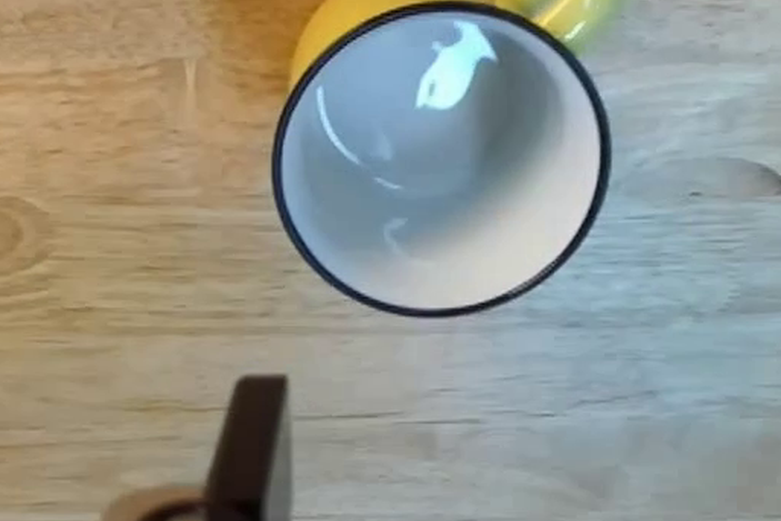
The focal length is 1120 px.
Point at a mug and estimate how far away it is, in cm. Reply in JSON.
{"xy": [445, 128], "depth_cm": 39.5}
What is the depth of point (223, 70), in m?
0.385
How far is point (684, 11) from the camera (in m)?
0.389
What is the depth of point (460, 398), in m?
0.457
